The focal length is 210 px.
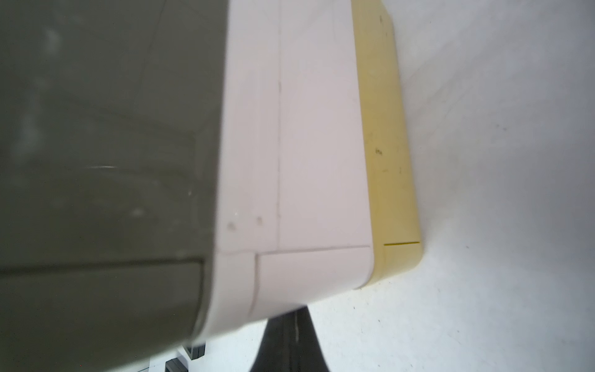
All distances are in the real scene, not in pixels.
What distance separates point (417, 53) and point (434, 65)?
0.057ft

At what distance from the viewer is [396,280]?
148 millimetres

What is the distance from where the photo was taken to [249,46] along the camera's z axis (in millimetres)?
62

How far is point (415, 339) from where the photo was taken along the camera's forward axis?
0.443 ft

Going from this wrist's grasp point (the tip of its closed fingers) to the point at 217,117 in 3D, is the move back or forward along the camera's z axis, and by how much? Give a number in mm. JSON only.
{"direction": "back", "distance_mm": 41}

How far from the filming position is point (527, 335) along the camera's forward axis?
102 millimetres

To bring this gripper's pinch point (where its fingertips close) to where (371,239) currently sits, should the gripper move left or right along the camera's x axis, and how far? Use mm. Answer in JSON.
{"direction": "right", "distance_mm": 36}

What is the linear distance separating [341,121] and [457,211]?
99mm

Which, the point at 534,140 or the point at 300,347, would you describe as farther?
the point at 534,140

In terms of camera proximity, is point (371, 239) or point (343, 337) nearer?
point (371, 239)

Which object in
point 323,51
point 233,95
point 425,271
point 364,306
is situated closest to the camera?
point 233,95

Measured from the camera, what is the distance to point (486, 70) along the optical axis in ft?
0.42

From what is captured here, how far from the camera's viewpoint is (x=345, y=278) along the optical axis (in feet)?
0.26

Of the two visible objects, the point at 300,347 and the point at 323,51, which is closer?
the point at 300,347

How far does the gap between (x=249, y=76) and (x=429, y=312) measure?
161mm

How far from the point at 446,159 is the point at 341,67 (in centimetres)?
9.4

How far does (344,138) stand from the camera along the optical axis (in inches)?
3.49

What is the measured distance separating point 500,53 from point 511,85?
0.02 m

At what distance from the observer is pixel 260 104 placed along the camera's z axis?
60mm

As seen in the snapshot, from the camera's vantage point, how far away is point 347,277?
80 millimetres

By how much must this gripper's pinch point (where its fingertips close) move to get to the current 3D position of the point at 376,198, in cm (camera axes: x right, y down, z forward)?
(4.2, -4.5, 0.8)

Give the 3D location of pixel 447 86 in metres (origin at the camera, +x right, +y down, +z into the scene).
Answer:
(0.107, -0.063, 0.142)

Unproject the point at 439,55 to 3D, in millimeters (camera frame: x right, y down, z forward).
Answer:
(106, -87, 147)

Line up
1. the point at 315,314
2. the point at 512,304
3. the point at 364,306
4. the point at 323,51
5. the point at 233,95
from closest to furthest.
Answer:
the point at 233,95 < the point at 323,51 < the point at 512,304 < the point at 364,306 < the point at 315,314

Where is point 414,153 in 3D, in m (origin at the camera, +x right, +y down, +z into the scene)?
(0.090, -0.022, 0.150)

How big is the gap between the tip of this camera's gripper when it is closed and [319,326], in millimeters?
117

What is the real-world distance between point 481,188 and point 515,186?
14mm
